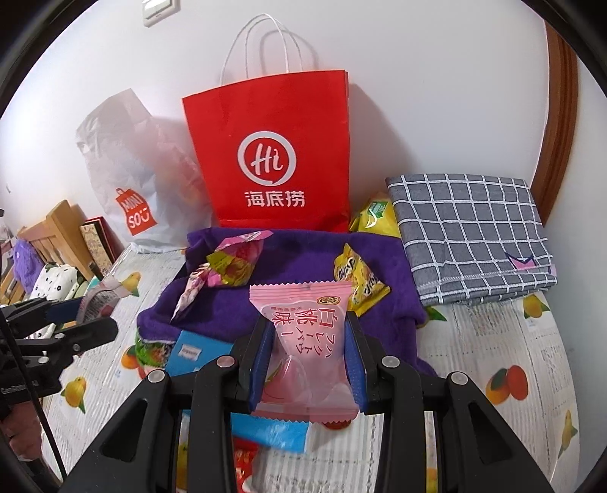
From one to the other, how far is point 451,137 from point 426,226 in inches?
7.59

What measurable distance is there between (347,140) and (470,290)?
0.256 metres

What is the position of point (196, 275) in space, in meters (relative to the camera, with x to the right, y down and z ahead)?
(-0.165, 0.026, 0.317)

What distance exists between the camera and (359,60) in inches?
10.51

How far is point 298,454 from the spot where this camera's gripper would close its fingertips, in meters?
0.161

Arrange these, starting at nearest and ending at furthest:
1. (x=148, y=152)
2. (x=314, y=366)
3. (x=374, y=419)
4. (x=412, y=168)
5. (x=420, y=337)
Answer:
(x=314, y=366) < (x=374, y=419) < (x=420, y=337) < (x=148, y=152) < (x=412, y=168)

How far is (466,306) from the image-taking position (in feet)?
0.904

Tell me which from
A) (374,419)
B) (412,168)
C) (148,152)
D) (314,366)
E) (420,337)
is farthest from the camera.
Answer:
(412,168)

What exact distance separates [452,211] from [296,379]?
37.3 centimetres

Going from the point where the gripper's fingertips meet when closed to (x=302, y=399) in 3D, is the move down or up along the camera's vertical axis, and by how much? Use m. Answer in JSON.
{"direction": "down", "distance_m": 0.023}

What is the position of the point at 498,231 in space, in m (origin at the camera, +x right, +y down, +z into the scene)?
(0.338, -0.047, 0.313)

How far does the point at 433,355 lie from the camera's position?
0.233m

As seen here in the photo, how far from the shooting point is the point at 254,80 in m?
0.222

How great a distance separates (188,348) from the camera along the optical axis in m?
0.202

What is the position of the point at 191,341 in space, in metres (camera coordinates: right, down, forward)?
(-0.121, 0.086, 0.209)

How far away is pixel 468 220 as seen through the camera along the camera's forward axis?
32.7cm

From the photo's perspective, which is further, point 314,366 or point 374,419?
point 374,419

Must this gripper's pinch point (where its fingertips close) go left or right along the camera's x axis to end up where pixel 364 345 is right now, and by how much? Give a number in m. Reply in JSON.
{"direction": "right", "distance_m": 0.021}

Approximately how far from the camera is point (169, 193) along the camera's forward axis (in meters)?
0.328

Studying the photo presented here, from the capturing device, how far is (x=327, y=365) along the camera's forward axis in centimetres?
9.4

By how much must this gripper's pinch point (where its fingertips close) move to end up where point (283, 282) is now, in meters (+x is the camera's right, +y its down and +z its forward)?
(-0.036, -0.002, 0.205)

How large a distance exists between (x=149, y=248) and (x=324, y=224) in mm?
366

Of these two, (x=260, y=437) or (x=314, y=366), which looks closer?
(x=314, y=366)

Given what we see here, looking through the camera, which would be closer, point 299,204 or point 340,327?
point 340,327

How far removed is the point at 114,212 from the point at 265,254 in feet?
1.133

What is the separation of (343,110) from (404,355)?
0.940ft

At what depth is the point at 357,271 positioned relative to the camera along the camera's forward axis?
0.924 feet
